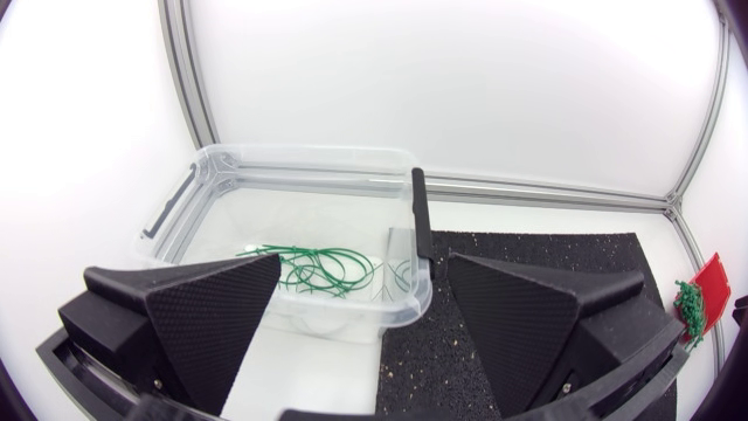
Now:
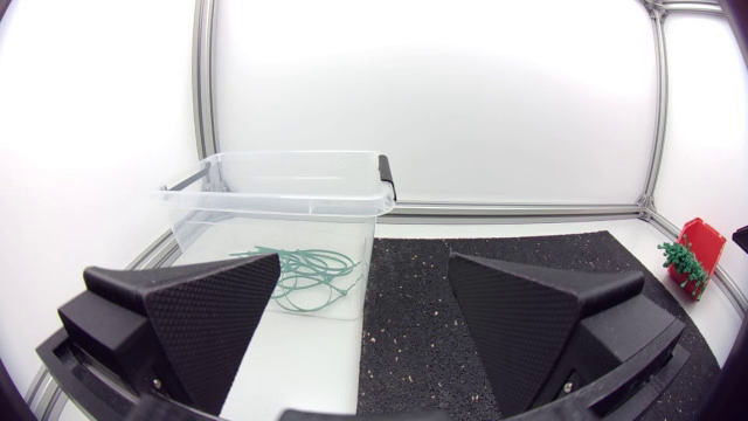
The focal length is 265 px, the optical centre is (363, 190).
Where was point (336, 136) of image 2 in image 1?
[352, 97]
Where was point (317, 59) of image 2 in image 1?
out of view
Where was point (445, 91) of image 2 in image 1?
[496, 51]
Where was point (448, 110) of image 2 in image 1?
[496, 74]
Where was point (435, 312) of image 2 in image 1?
[454, 342]
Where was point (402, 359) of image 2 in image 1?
[416, 396]
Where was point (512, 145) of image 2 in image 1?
[562, 123]
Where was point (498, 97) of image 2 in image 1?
[557, 67]
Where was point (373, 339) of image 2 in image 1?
[390, 374]
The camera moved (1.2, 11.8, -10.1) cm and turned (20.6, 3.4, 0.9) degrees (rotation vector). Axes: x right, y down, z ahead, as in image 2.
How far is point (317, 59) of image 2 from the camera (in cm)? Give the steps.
Same point in image 1: out of view, so can't triangulate
Depth by eye ~ 48.8 cm
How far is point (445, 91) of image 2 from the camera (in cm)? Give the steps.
Same point in image 1: (496, 51)
Lens distortion: too large to triangulate
Depth by eye ~ 50.2 cm
